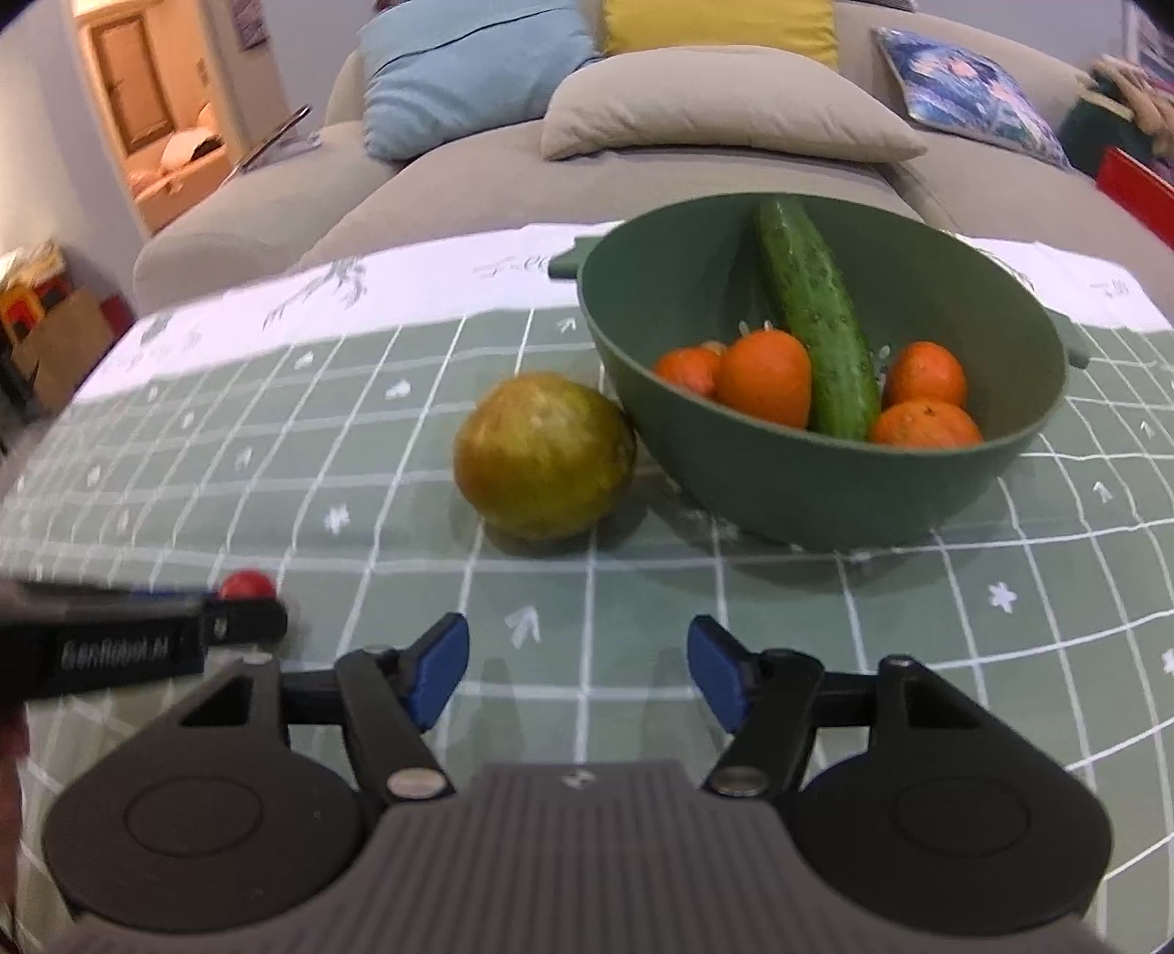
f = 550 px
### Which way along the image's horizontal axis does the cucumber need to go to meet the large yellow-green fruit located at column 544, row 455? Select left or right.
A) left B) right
A) left

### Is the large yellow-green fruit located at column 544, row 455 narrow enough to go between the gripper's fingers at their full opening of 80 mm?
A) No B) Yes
B) Yes

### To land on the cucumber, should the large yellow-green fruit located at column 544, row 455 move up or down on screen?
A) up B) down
A) up

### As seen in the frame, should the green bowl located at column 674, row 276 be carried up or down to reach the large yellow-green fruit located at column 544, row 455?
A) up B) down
B) down

